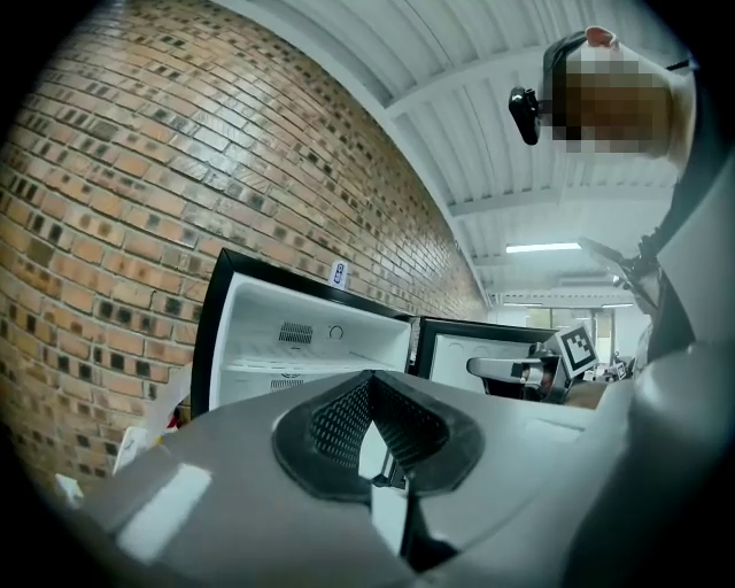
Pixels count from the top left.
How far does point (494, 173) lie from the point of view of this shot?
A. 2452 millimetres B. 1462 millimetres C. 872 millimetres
B
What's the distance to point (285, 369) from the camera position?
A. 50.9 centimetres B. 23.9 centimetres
B
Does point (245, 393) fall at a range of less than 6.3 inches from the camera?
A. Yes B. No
B
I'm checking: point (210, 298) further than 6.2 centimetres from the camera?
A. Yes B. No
A
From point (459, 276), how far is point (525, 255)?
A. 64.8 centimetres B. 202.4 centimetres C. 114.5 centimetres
B
